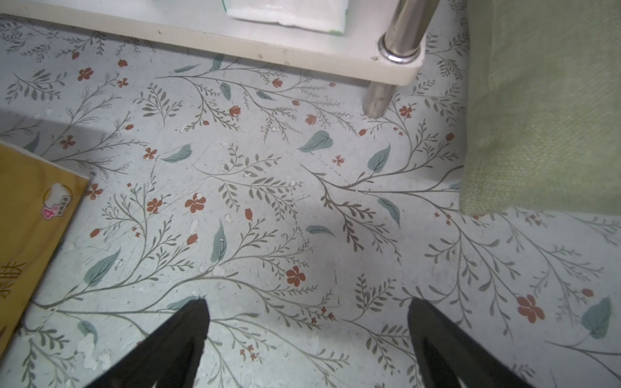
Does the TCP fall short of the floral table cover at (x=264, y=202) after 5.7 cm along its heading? Yes
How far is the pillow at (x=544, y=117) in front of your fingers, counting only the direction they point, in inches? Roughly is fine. 2 in
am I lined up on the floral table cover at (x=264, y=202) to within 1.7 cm No
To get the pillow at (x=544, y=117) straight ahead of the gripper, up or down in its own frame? Up
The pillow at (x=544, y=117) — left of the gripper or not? No
